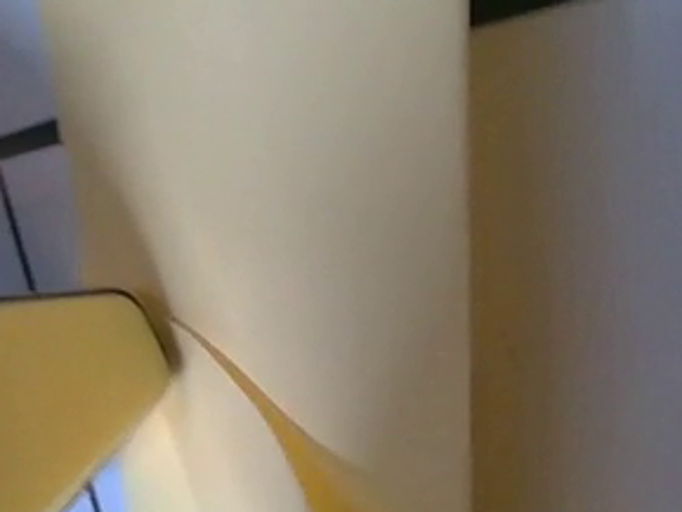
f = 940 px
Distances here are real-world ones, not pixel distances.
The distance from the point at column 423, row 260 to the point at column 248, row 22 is 3.2 centimetres.
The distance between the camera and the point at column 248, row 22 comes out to 10.0 centimetres.
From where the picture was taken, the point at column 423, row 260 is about 8.8 centimetres away.
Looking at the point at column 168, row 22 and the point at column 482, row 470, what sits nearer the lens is the point at column 482, row 470.
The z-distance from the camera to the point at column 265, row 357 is 11.3 centimetres.
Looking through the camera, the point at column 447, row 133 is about 8.2 centimetres away.
